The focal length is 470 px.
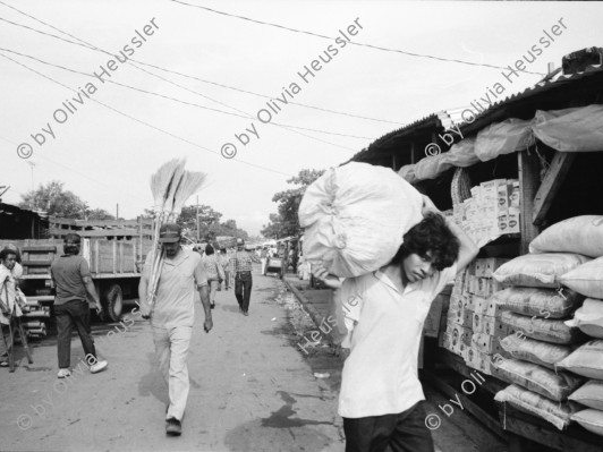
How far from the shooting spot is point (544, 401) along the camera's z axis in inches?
129

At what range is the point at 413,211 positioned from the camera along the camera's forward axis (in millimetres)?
2389

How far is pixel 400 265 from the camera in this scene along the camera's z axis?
2482 millimetres

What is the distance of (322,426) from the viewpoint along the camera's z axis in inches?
186

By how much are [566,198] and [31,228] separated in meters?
17.7

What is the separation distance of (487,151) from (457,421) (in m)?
2.76

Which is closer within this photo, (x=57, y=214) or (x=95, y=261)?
(x=95, y=261)

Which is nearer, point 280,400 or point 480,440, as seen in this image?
point 480,440

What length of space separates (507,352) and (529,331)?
2.01 ft

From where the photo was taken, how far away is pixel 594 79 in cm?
326

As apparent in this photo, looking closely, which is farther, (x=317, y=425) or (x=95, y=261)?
(x=95, y=261)

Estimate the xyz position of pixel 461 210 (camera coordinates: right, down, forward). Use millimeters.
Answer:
(1776, -176, 5281)

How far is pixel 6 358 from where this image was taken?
22.9 ft

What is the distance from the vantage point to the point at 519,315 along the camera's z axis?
380 centimetres

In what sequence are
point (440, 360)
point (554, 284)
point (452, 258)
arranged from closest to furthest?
point (452, 258) → point (554, 284) → point (440, 360)

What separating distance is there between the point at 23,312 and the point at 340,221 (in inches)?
316

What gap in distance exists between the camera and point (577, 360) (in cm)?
299

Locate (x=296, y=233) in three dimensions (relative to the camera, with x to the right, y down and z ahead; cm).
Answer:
(-31, 47, 2808)

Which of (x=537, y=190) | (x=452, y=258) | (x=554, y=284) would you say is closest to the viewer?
(x=452, y=258)

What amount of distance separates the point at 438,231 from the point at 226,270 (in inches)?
765

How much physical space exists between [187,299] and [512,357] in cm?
305

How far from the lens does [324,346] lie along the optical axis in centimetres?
875

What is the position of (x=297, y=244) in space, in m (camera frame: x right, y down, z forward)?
(-0.24, 1.08, 28.11)
